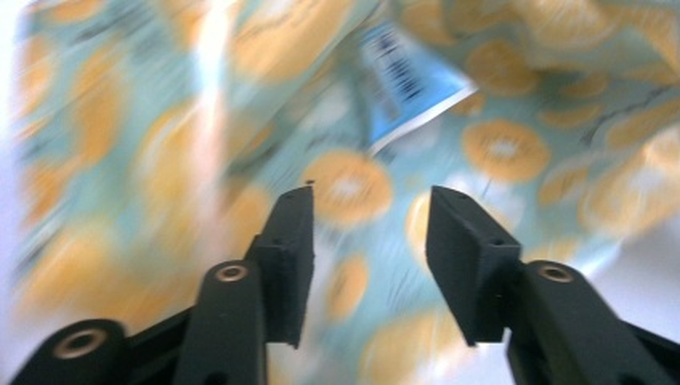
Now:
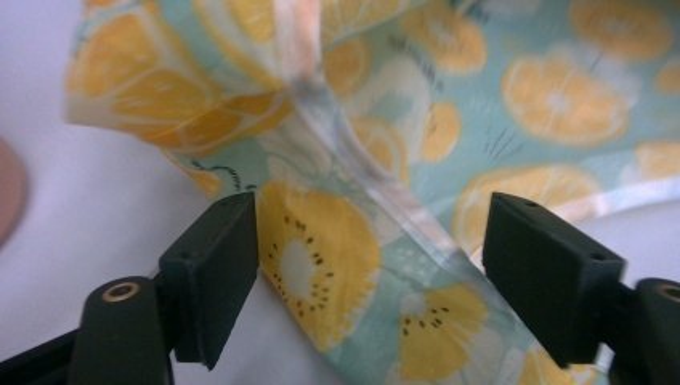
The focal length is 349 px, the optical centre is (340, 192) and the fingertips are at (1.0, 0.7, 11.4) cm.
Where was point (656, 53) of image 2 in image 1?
[537, 170]
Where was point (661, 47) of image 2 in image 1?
[541, 163]
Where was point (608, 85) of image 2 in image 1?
[498, 209]
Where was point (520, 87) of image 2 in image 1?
[421, 222]
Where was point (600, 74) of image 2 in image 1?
[491, 199]
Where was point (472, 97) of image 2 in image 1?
[381, 240]
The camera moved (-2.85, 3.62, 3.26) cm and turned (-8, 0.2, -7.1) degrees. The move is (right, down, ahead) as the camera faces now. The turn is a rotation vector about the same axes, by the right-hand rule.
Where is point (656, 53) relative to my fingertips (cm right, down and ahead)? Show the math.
Match in image 1: (537, 170)
Lens distortion: small
Without the rotation = (537, 170) rotated by (8, -0.2, 7.1) degrees = (542, 146)
Disparity in x = 542 - 656 = -114 px
Pixels from centre = 542 - 340 = 202 px
Depth = (focal length · move right - pixels from centre · move ahead) / disparity = (349 · (-2.85) - 202 · 3.26) / (-114) = (-994.65 - 658.52) / (-114) = -1653.17 / (-114) = 14.5 cm
Right of the camera ≈ 13.3 cm
Down from the camera ≈ -5.8 cm
Offset = (right, down, depth) - fingertips = (13.3, -5.8, 14.5) - (1.0, 0.7, 11.4) = (12.3, -6.5, 3.1) cm
Between the fingers? no
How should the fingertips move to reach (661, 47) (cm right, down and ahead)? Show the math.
Match in image 1: (541, 163)
Lens distortion: small
Without the rotation = (541, 163) rotated by (8, -0.2, 7.1) degrees = (548, 139)
Disparity in x = 548 - 661 = -113 px
Pixels from centre = 548 - 340 = 208 px
Depth = (focal length · move right - pixels from centre · move ahead) / disparity = (349 · (-2.85) - 208 · 3.26) / (-113) = (-994.65 - 678.08) / (-113) = -1672.73 / (-113) = 14.8 cm
Right of the camera = (x - centre x) · depth / focal length = (661 - 340) · 14.8 / 349 = 13.6 cm
Down from the camera = (y - centre y) · depth / focal length = (47 - 192) · 14.8 / 349 = -6.1 cm
Offset = (right, down, depth) - fingertips = (13.6, -6.1, 14.8) - (1.0, 0.7, 11.4) = (12.6, -6.8, 3.4) cm
Between the fingers? no
